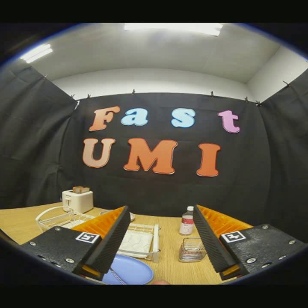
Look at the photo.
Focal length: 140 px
- How far is the spot at column 174, row 195 to the spot at column 225, row 168?
Options: 10cm | 16cm | 25cm | 38cm
- 38cm
- Need the closer of the spot at column 225, row 168 and the spot at column 130, row 57 to the camera.
Options: the spot at column 225, row 168 | the spot at column 130, row 57
- the spot at column 225, row 168
- So how far away from us is the spot at column 104, row 114 in this picture?
Options: 58cm | 101cm
- 101cm
- Camera-to-spot at column 188, row 249 range?
Options: 60cm | 34cm | 105cm
- 34cm
- Check: the spot at column 263, row 175 nearer than 40cm to camera?
Options: No | Yes
- No
